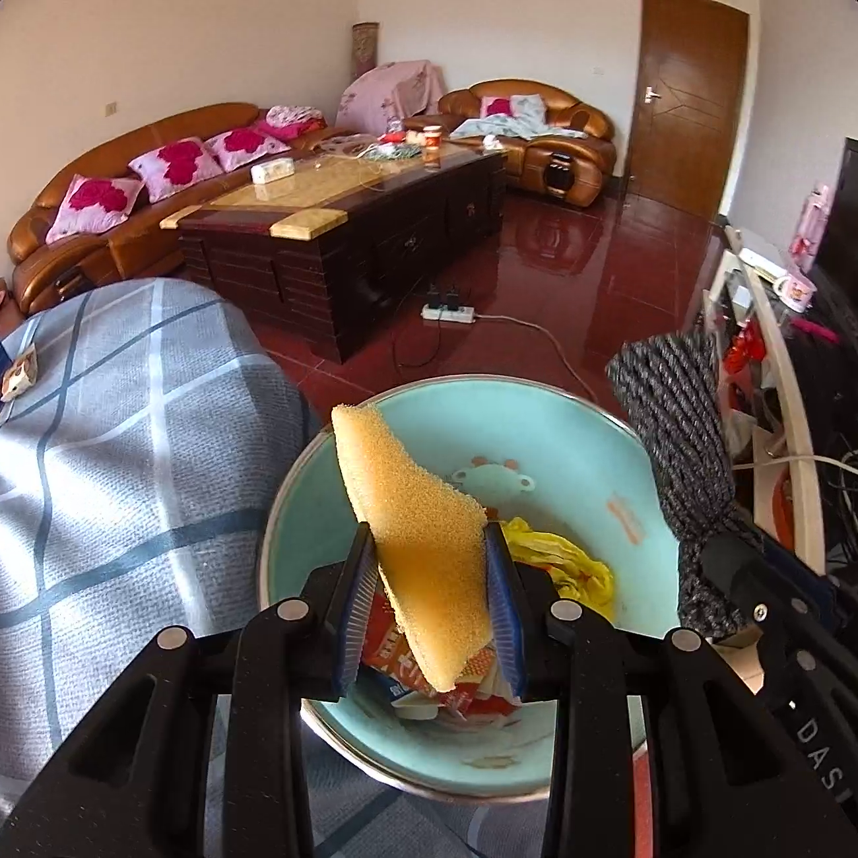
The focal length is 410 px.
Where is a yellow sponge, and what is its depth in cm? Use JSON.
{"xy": [425, 525], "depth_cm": 11.1}
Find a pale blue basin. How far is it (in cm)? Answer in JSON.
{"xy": [575, 474], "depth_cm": 25.5}
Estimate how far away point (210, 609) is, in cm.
13.6
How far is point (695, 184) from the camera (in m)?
2.372
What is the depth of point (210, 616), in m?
0.134
